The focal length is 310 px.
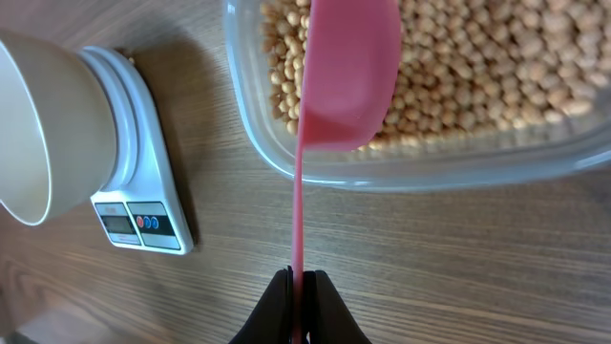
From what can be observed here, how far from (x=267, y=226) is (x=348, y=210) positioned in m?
0.079

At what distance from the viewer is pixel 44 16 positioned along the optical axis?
370mm

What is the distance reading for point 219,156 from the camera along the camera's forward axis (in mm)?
274

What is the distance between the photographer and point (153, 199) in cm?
30.5

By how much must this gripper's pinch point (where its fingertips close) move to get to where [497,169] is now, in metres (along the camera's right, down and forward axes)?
(0.068, -0.036, 0.012)

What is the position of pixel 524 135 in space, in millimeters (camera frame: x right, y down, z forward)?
(85, -14, 117)

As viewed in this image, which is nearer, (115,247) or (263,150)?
(263,150)

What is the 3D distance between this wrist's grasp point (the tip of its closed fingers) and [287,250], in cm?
16.8

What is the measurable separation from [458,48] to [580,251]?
12.2 centimetres

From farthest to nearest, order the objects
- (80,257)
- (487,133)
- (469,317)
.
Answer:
(80,257) → (469,317) → (487,133)

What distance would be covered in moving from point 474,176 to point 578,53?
0.059 meters

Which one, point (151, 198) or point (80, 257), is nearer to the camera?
point (151, 198)

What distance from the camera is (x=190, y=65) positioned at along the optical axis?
0.870 ft

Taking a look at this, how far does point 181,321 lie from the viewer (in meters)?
0.375

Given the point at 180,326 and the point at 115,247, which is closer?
the point at 180,326

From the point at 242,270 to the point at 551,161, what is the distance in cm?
25.7

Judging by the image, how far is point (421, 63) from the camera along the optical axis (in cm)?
14.7

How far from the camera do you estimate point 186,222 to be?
32.0 cm

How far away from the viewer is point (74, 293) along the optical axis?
0.541 metres

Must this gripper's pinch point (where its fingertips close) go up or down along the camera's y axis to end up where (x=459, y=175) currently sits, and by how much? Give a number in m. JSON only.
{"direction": "up", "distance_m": 0.033}

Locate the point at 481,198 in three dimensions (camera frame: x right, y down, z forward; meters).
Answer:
(0.101, 0.015, 0.174)

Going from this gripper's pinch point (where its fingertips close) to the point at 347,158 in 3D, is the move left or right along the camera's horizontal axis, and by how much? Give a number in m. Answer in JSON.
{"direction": "right", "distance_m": 0.021}

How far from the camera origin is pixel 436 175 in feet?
0.385

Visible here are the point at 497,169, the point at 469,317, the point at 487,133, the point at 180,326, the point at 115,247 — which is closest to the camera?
the point at 497,169

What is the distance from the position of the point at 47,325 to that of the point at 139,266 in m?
0.502

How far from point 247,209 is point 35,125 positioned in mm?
256

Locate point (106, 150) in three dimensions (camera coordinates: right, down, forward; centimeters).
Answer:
(-16.8, -1.8, 26.4)
